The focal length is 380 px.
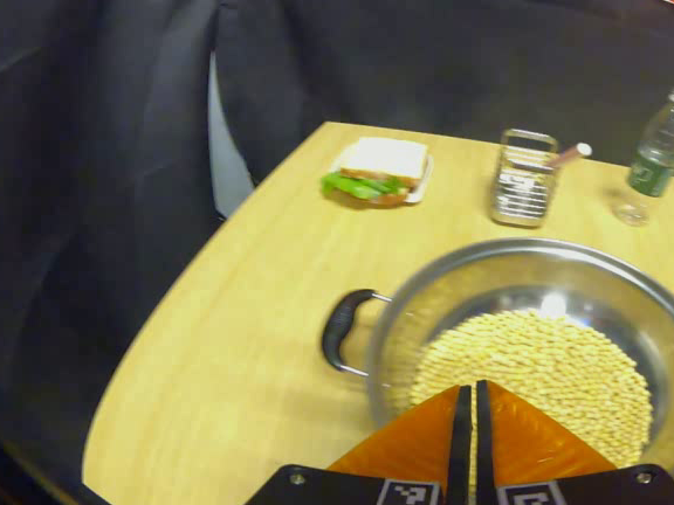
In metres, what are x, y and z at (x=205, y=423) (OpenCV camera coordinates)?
(-0.118, 0.151, 0.254)

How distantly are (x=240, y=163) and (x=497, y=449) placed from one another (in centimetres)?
73.2

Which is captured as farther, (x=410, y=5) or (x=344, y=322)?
(x=410, y=5)

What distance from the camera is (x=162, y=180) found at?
61.3 centimetres

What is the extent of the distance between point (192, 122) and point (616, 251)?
2.325 ft

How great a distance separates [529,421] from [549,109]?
62.1 centimetres

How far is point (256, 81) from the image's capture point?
643 millimetres

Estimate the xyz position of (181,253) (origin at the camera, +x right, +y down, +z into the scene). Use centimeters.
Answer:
(-31.4, 1.0, 69.7)

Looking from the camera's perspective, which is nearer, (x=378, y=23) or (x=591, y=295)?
(x=591, y=295)

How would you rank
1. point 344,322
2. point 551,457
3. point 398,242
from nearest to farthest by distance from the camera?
point 551,457
point 344,322
point 398,242

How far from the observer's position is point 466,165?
510 millimetres

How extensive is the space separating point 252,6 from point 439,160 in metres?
0.504

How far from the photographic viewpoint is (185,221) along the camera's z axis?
0.678 meters

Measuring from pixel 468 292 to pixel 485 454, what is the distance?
219mm

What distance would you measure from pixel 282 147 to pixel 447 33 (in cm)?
40.4

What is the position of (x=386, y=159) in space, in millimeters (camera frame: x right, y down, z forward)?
(59, -131, 447)

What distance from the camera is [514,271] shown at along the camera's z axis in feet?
0.921

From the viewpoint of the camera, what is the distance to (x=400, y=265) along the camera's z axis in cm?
36.5

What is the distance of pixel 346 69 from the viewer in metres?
0.622

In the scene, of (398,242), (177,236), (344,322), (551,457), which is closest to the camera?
(551,457)

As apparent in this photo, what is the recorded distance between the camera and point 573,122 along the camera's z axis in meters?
0.509

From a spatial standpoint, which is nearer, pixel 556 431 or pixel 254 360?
pixel 556 431

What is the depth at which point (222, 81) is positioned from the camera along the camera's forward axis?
2.040 ft
